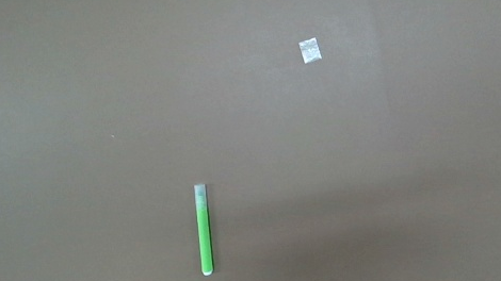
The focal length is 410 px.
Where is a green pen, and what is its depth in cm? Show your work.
Pixel: (203, 229)
Edges: (200, 184), (208, 275)
Size in pixels = sqrt((208 - 200)^2 + (275 - 184)^2) = 91 px
Actual size: about 13.3 cm
Distance = focal length * actual size / size in pixels = 410 * 13.3 / 91 = 59.9 cm
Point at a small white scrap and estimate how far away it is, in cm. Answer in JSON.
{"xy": [309, 50], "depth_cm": 56.4}
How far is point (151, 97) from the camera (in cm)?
57.8
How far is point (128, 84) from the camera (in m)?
0.58
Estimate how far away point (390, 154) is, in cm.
57.3
